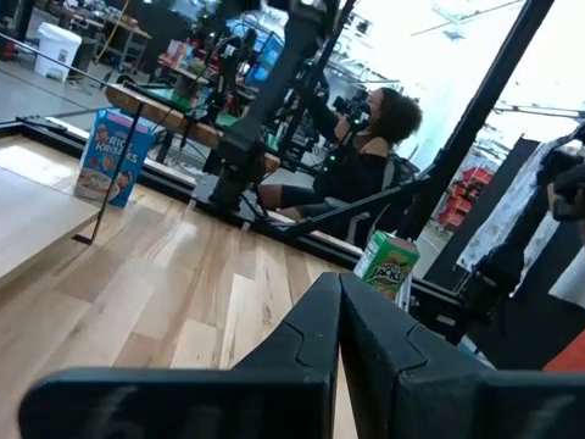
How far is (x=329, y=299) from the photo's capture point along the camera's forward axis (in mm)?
85

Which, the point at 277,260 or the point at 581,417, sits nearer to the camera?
the point at 581,417

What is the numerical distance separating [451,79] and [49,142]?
182.68 inches

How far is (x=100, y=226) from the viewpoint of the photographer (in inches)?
21.00

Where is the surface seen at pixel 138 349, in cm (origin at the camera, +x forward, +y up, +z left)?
(35.8, -11.7, 13.9)

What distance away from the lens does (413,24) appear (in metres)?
4.398

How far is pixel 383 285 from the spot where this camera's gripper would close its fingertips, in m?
0.601

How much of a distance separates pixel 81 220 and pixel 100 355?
0.163 meters

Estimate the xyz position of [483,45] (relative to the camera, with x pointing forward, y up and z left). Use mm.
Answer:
(4332, 1949, -2141)

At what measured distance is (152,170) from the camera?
0.782m

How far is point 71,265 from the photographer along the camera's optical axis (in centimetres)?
42.9

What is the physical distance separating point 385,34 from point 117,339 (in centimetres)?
482.5

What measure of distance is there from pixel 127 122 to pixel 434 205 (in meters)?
0.563

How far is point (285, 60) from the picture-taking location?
27.92 inches

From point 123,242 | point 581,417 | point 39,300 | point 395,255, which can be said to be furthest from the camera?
point 395,255

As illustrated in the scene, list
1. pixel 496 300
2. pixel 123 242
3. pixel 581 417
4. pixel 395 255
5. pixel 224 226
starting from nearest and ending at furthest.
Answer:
1. pixel 581 417
2. pixel 123 242
3. pixel 395 255
4. pixel 224 226
5. pixel 496 300

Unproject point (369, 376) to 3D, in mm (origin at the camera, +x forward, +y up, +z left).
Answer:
(73, -29, -15)

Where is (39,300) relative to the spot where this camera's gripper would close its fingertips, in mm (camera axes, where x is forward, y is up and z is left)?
(252, -53, 242)

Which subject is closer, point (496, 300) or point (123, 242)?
point (123, 242)

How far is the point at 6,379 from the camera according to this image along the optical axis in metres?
0.278

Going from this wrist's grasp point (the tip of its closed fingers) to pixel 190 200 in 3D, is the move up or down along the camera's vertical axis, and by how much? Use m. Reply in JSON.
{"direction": "up", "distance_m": 0.055}

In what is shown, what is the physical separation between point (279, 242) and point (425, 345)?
0.723 m

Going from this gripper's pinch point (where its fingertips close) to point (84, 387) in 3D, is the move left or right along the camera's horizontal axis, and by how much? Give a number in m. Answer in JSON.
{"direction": "left", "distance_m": 0.032}

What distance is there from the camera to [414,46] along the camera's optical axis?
444.8 centimetres

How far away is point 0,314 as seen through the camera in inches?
12.87

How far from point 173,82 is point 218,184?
1530 millimetres
